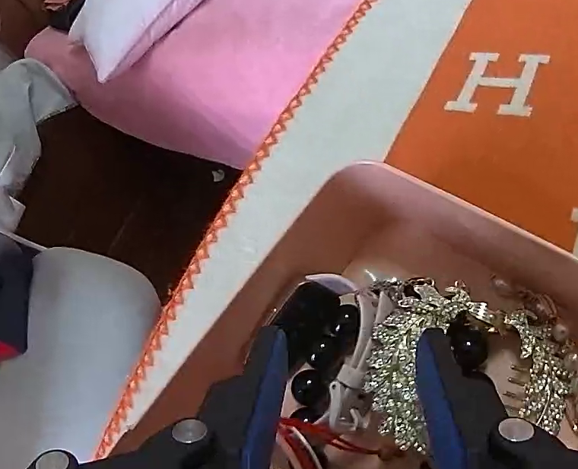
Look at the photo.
Q1. Determine whether pixel x=254, y=239 is positioned at a distance of less than 0.1 m from the camera. Return a boolean.
A1. false

Q2. Are the camera and pixel x=445, y=156 separated by more than 0.3 m? Return a boolean.
A2. false

Q3. How far from the camera would you say pixel x=191, y=183 is, in metres? Round it. Digits only.
A3. 1.36

